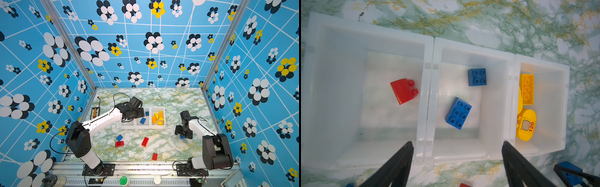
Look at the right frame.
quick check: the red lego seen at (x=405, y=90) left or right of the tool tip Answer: My answer: left.
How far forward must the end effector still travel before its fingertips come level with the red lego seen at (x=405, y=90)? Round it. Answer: About 8 cm.
